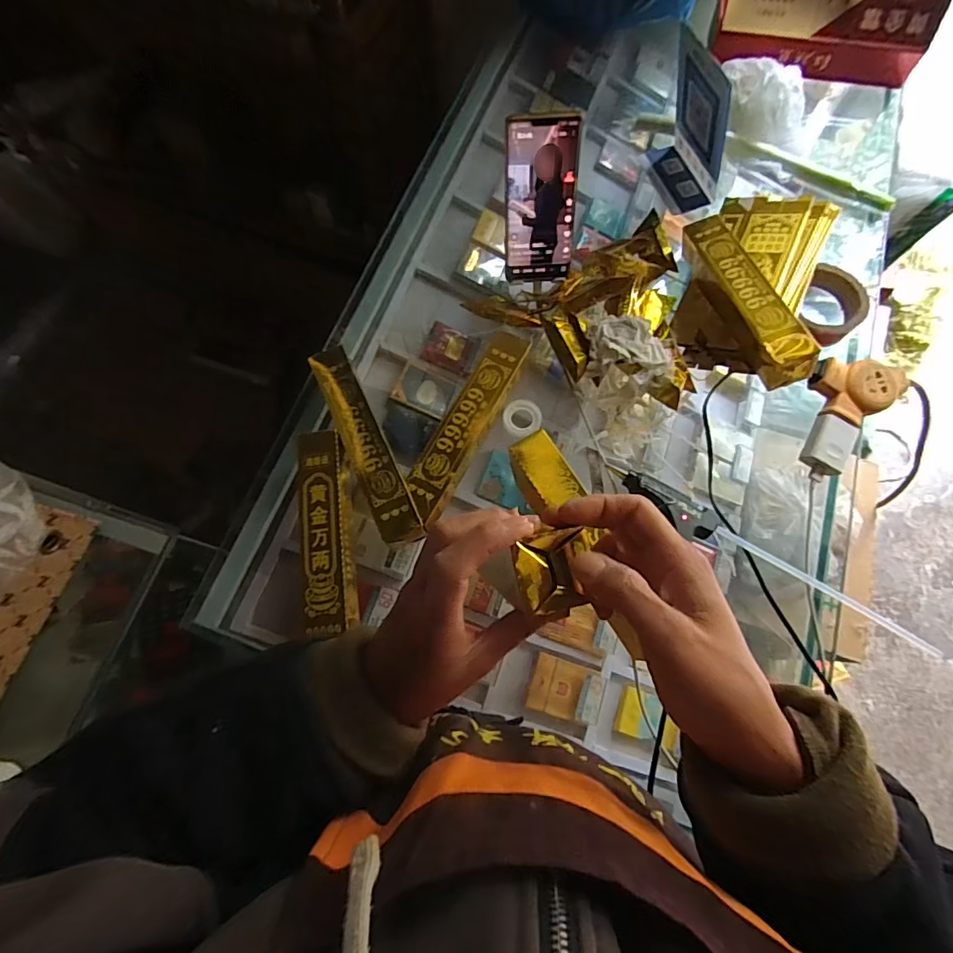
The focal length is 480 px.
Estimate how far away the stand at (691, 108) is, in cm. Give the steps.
Edge pixels: (704, 45), (677, 212)
Actual span across the view ≈ 20.6 cm
Span in the image = √((704 − 677)² + (212 − 45)²) = 169 px
Distance from the camera = focal length × actual span ÷ span in the image = 480 × 20.6 ÷ 169 = 58.5 cm
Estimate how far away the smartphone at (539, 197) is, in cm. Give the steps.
Edge pixels: (544, 114), (542, 282)
Actual span across the view ≈ 17.5 cm
Span in the image = √((544 − 542)² + (282 − 114)²) = 168 px
Distance from the camera = focal length × actual span ÷ span in the image = 480 × 17.5 ÷ 168 = 50.0 cm
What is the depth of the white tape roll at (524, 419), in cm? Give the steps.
Edge pixels: (519, 399), (519, 439)
Actual span across the view ≈ 4.5 cm
Span in the image = 439 − 399 = 40 px
Distance from the camera = focal length × actual span ÷ span in the image = 480 × 4.5 ÷ 40 = 54.0 cm
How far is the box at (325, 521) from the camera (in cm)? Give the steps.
Edge pixels: (323, 429), (332, 635)
Actual span across the view ≈ 21.0 cm
Span in the image = √((332 − 323)² + (635 − 429)²) = 206 px
Distance from the camera = focal length × actual span ÷ span in the image = 480 × 21.0 ÷ 206 = 48.9 cm
